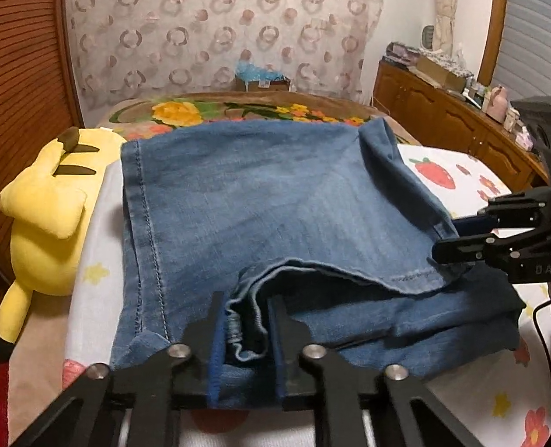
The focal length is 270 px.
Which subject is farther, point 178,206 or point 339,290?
point 178,206

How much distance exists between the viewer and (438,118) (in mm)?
1461

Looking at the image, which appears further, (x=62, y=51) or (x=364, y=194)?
(x=62, y=51)

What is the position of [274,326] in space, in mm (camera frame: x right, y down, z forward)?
(0, 37, 93)

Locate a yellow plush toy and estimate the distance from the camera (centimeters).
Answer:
[44,221], 28.0 centimeters

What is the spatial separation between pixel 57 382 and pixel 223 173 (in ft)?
1.326

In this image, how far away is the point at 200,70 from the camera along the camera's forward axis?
1.633 m

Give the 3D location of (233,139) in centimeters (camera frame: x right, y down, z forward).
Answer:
(-3.5, -7.2, 21.9)

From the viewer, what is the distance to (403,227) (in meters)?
0.210

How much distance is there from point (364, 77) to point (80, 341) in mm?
2423

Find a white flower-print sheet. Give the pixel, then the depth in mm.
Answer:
(451, 177), 351 mm

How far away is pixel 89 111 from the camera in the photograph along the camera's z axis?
5.085 ft

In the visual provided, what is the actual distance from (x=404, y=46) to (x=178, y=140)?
2.252m

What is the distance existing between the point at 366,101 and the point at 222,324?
245.3cm

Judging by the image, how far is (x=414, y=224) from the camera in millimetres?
214

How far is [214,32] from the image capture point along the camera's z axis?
147.1 cm

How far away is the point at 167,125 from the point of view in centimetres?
89.2

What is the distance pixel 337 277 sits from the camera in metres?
0.150

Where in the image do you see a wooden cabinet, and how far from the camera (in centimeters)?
(451, 116), 135.7 centimeters

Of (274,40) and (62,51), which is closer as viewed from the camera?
(62,51)
